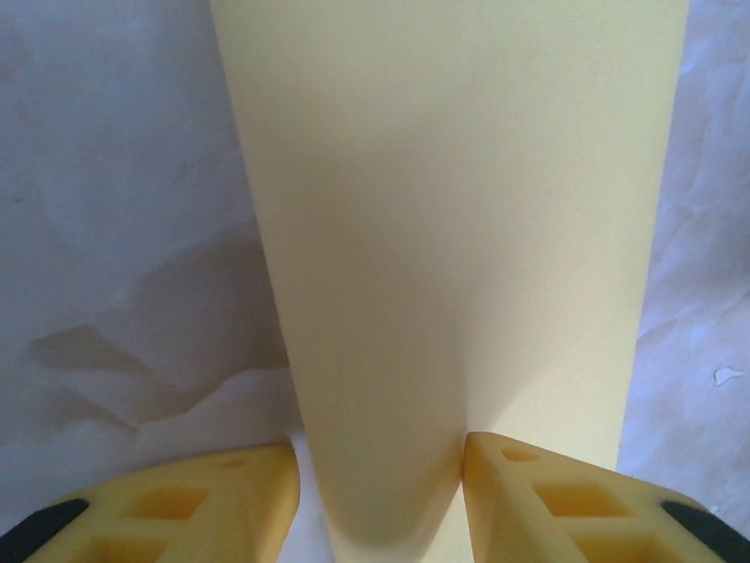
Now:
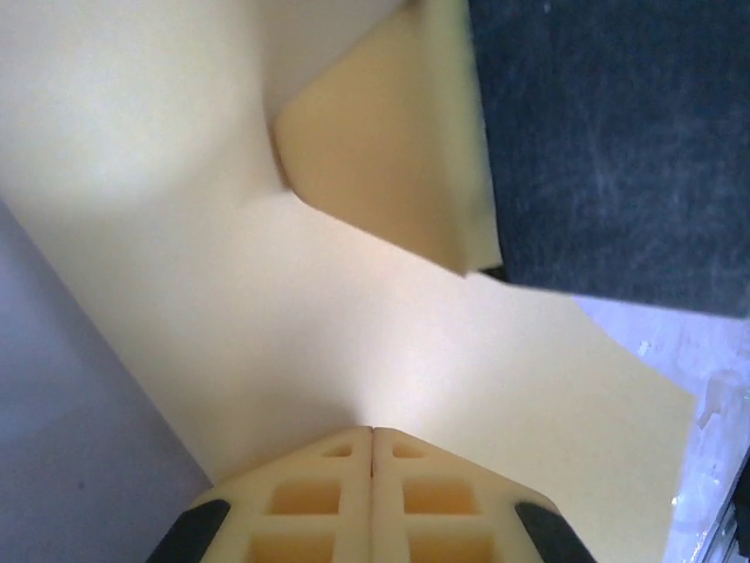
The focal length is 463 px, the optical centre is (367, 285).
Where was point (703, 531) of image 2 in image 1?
out of view
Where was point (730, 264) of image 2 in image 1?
out of view
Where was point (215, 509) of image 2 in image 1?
on the gripper
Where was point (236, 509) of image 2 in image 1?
on the gripper
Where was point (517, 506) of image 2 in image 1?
on the gripper
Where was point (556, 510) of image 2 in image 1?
on the gripper
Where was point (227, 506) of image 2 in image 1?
on the gripper
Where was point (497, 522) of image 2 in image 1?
on the gripper
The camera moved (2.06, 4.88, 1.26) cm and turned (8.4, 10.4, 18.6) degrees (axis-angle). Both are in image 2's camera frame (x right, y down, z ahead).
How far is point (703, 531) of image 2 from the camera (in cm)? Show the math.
Match in image 1: out of view, so can't triangulate
Estimated depth ~ 24.3 cm
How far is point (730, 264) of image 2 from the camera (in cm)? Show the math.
Match in image 1: out of view, so can't triangulate
Estimated depth ~ 5.1 cm
